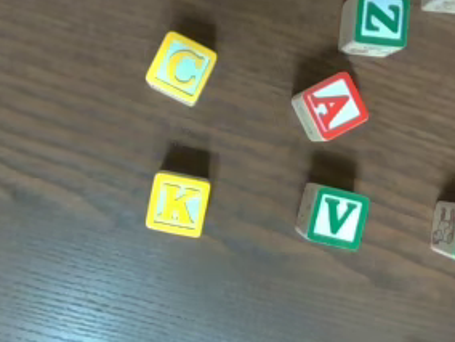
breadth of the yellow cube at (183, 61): 2.9 centimeters
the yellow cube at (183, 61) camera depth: 27.6 centimeters
